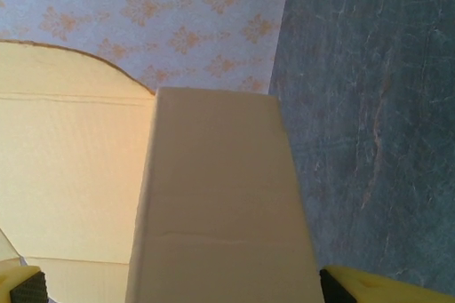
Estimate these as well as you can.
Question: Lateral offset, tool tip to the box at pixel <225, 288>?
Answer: right 0.4 inches

